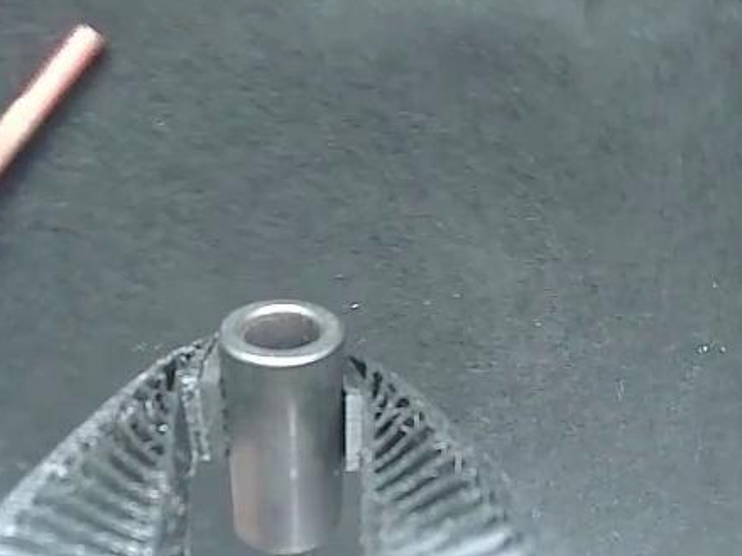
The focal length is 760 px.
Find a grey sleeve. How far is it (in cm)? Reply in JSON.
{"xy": [284, 421], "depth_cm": 12.1}
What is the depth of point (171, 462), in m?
0.103
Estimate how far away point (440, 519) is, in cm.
9.6
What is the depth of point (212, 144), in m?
0.230
